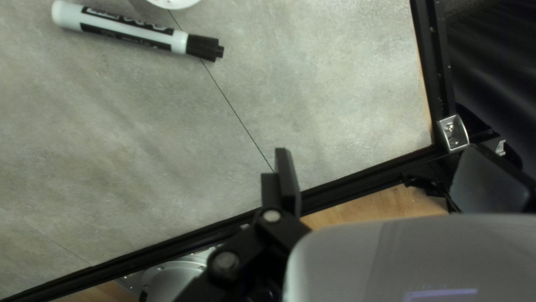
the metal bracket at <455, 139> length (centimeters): 3.3
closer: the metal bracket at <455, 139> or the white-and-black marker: white-and-black marker
